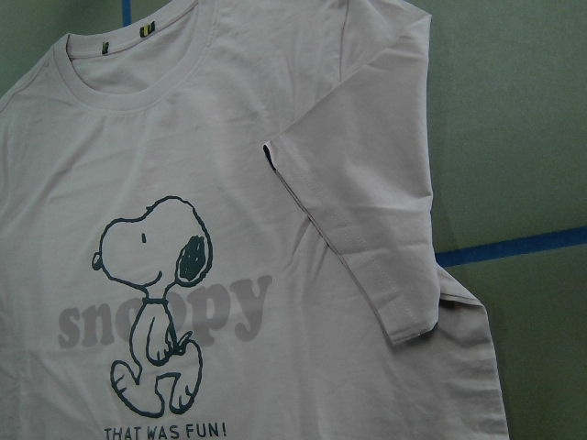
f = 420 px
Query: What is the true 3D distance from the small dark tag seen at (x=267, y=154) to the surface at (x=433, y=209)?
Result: The distance is about 130 millimetres.
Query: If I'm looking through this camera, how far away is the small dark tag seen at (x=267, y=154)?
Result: Estimated at 329 millimetres.
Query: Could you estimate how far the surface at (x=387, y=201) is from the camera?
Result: Depth: 285 millimetres.
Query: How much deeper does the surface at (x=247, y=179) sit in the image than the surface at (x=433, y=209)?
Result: Depth difference is 51 millimetres.
